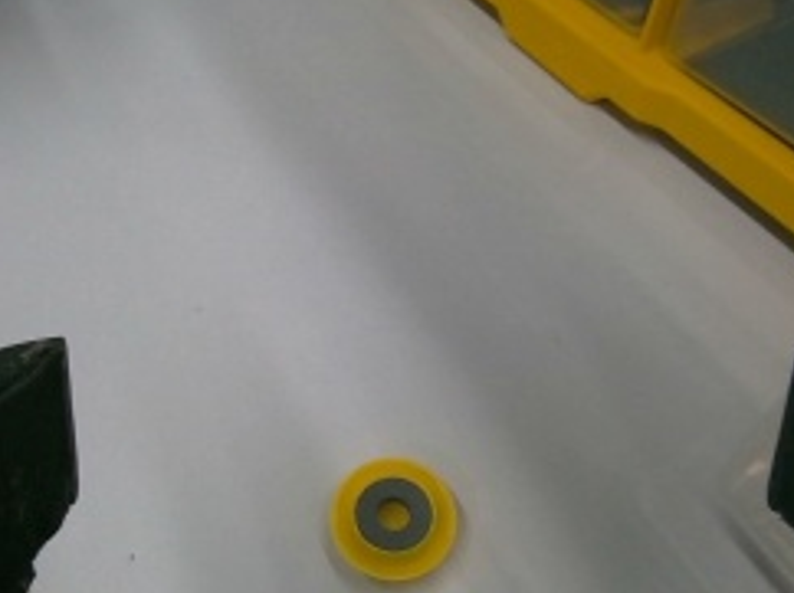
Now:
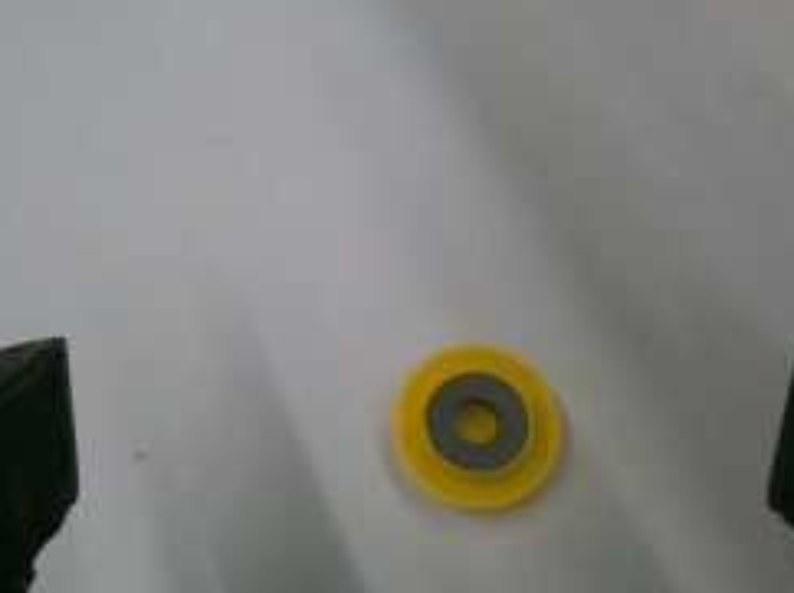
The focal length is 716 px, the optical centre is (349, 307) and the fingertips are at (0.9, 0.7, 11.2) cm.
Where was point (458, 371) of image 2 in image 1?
[380, 476]
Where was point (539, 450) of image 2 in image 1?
[441, 534]
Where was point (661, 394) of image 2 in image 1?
[535, 488]
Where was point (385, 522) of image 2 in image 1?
out of view
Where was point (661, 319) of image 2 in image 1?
[533, 431]
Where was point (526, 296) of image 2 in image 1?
[431, 418]
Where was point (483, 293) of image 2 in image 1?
[398, 417]
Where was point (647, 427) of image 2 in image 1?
[525, 514]
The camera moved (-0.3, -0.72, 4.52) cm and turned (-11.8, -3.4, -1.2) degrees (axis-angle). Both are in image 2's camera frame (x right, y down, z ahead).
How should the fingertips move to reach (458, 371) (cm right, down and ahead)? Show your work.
Same point in image 1: (380, 476)
Lens distortion: small
With the camera's turn undone = (380, 476) rotated by (11.8, 3.4, 1.2) degrees = (420, 327)
Shift in y = 327 - 371 = -44 px
Pixels from centre = 327 - 307 = 20 px
Depth = (focal length × move down - pixels from centre × move ahead) / shift = (716 × (-0.72) - 20 × 4.52) / (-44) = (-515.52 - 90.4) / (-44) = -605.92 / (-44) = 13.8 cm
Right of the camera = (x - centre x) × depth / focal length = (458 - 349) × 13.8 / 716 = 2.1 cm
Down from the camera = (y - centre y) × depth / focal length = (371 - 307) × 13.8 / 716 = 1.2 cm
Offset = (right, down, depth) - fingertips = (2.1, 1.2, 13.8) - (0.9, 0.7, 11.2) = (1.2, 0.5, 2.6) cm
Would the fingertips close on that exact spot? no
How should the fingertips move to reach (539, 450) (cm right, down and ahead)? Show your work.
Same point in image 1: (441, 534)
Lens distortion: small
With the camera's turn undone = (441, 534) rotated by (11.8, 3.4, 1.2) degrees = (477, 383)
Shift in y = 383 - 450 = -67 px
Pixels from centre = 383 - 307 = 76 px
Depth = (focal length × move down - pixels from centre × move ahead) / shift = (716 × (-0.72) - 76 × 4.52) / (-67) = (-515.52 - 343.52) / (-67) = -859.04 / (-67) = 12.8 cm
Right of the camera = (x - centre x) × depth / focal length = (539 - 349) × 12.8 / 716 = 3.4 cm
Down from the camera = (y - centre y) × depth / focal length = (450 - 307) × 12.8 / 716 = 2.6 cm
Offset = (right, down, depth) - fingertips = (3.4, 2.6, 12.8) - (0.9, 0.7, 11.2) = (2.5, 1.9, 1.6) cm
Would the fingertips close on that exact spot? no
